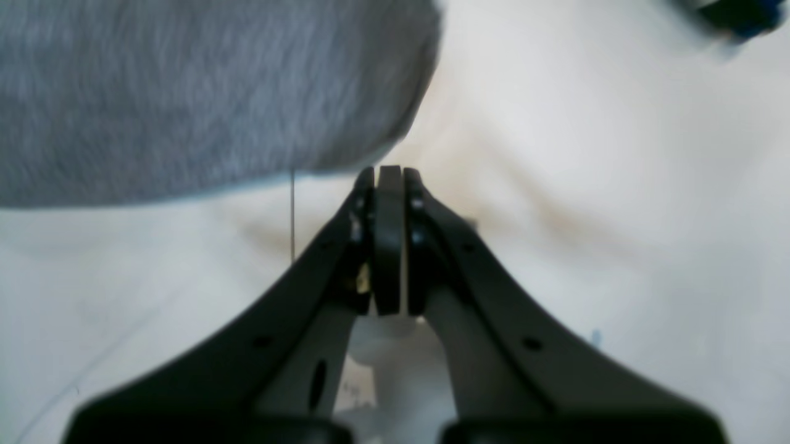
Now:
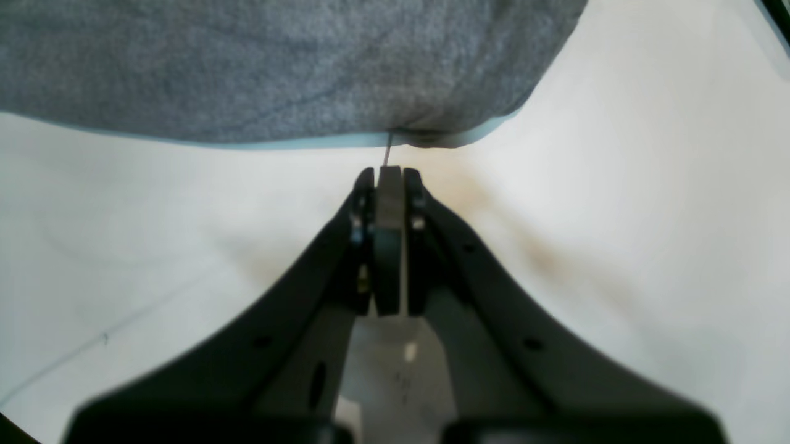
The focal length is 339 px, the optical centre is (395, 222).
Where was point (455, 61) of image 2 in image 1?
[327, 100]
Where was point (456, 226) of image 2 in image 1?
on the gripper
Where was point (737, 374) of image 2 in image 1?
[654, 345]
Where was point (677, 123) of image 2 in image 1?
[567, 118]
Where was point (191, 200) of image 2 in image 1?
[121, 258]
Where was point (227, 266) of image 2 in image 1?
[169, 314]
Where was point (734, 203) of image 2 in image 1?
[631, 188]
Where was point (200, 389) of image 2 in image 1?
on the gripper
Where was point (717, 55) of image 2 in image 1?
[598, 44]
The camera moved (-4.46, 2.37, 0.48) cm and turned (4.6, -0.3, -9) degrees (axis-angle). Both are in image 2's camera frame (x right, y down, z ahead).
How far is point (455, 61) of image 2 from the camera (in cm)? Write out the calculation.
Same point in image 1: (327, 100)
Lens distortion: small
With the camera's turn undone = (327, 100) rotated by (-4.6, 0.3, 9) degrees = (348, 121)
Parallax in x = 348 - 455 = -107 px
Pixels from centre = 348 - 395 = -47 px
Depth = (focal length * move right - pixels from centre * move ahead) / parallax = (339 * (-4.46) - (-47) * 0.48) / (-107) = (-1511.94 - (-22.56)) / (-107) = -1489.38 / (-107) = 13.9 cm
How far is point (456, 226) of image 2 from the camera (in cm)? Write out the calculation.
Same point in image 1: it moves with the camera, so can't triangulate
Depth: about 9.2 cm
